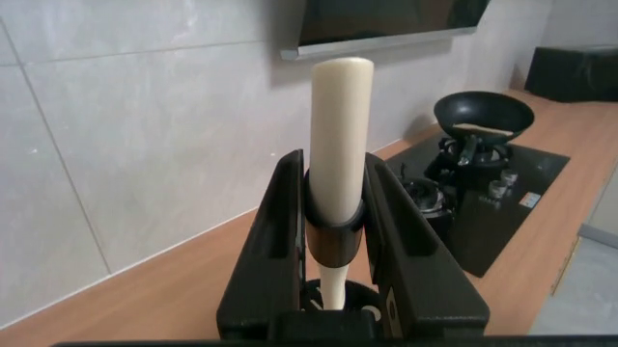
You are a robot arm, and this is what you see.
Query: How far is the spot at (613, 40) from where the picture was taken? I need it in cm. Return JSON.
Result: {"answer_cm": 145.2}
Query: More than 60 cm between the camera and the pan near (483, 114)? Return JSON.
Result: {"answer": true}
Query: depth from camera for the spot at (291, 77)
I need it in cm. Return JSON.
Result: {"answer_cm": 76.0}
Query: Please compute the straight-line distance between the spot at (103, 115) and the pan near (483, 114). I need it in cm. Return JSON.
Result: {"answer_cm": 99.7}
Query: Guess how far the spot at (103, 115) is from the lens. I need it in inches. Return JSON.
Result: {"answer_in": 20.3}
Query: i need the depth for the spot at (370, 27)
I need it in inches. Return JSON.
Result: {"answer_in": 26.0}
